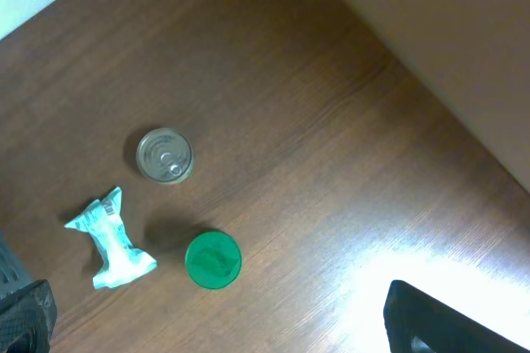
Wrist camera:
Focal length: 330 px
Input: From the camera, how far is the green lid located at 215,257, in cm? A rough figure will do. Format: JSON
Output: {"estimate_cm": 37}
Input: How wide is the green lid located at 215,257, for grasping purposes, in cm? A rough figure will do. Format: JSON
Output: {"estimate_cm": 6}
